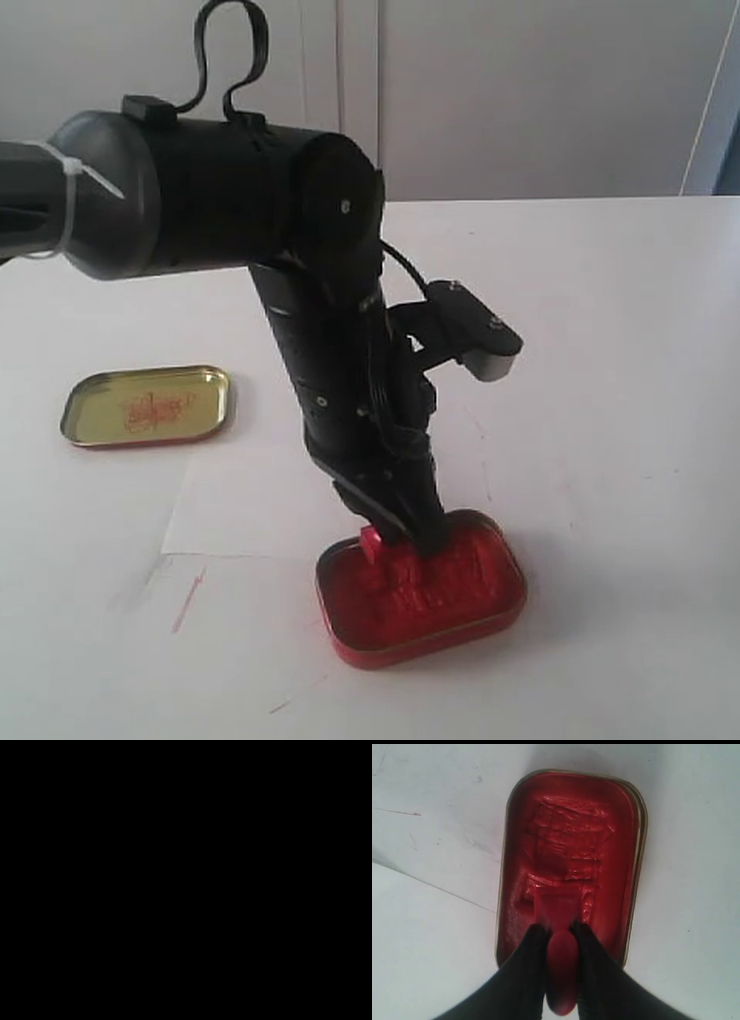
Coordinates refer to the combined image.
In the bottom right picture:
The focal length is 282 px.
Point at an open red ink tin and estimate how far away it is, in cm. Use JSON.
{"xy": [608, 813], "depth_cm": 17.2}
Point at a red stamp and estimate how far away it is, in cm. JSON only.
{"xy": [559, 911], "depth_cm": 11.6}
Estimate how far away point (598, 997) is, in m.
0.07
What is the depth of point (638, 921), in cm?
19.9
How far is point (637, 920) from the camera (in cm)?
19.8
